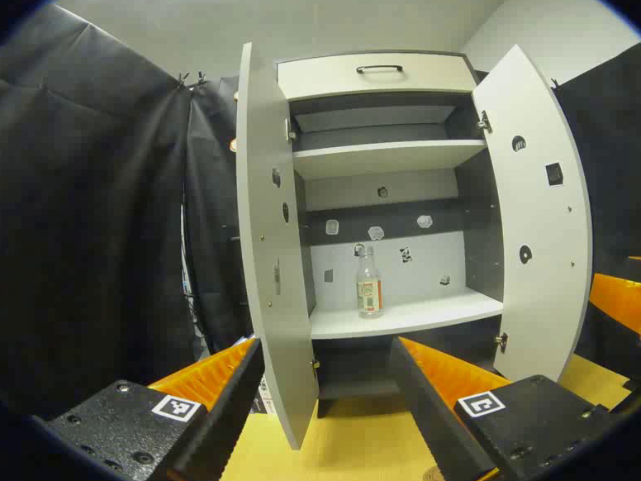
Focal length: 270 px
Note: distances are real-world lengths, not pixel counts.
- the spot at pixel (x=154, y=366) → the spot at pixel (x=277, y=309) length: 67.8 cm.
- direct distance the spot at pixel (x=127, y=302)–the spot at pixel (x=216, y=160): 62.8 cm.
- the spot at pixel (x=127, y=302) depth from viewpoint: 60.3 cm.
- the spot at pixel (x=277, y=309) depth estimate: 34.6 cm.
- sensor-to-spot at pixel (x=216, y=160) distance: 87.1 cm.
